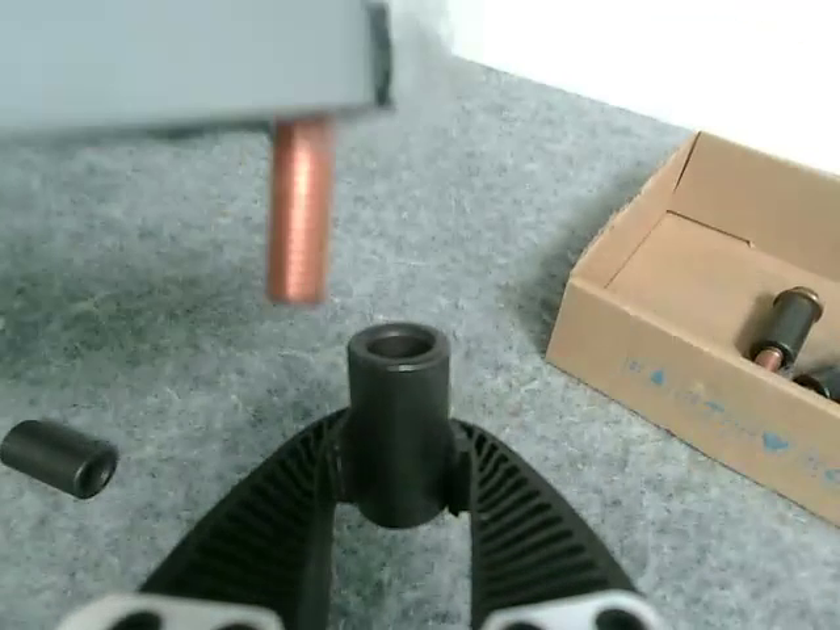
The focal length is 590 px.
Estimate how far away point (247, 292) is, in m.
0.281
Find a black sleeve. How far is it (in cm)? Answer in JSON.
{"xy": [398, 415], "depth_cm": 10.3}
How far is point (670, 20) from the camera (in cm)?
39.6
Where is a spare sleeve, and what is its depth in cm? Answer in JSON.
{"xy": [59, 457], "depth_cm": 19.9}
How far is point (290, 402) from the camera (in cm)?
24.0
